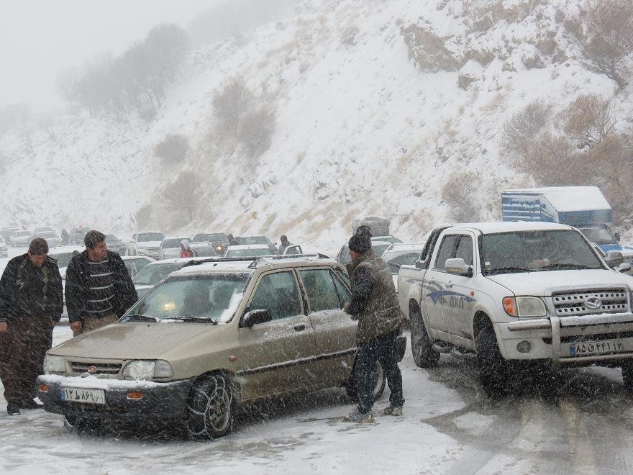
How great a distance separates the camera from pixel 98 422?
768 centimetres

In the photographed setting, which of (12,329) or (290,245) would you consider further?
(290,245)

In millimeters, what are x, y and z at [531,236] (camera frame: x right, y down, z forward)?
(2444, -12, 9523)

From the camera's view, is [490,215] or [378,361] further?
[490,215]

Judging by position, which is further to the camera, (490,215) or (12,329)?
(490,215)

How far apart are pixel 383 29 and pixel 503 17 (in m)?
16.6

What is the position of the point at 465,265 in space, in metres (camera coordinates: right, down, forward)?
(1.63, 0.31, 9.17)

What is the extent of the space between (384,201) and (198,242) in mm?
19969

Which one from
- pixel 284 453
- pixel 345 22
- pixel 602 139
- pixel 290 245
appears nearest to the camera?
pixel 284 453

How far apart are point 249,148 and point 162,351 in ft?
202

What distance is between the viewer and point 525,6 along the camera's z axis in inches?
1956

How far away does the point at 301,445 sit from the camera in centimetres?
674

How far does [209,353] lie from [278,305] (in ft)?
3.88

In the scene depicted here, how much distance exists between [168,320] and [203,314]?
1.07 feet

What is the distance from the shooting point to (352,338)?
341 inches

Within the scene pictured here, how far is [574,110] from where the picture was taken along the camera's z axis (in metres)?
41.1

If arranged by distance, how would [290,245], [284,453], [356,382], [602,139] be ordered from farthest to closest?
1. [602,139]
2. [290,245]
3. [356,382]
4. [284,453]

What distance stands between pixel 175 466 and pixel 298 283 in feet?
8.75

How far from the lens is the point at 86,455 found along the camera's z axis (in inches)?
259

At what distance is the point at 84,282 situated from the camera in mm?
8719

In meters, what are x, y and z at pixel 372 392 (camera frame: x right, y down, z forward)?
(0.51, 1.40, 7.60)

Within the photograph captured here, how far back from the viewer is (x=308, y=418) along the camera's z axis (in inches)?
312

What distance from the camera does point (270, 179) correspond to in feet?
200
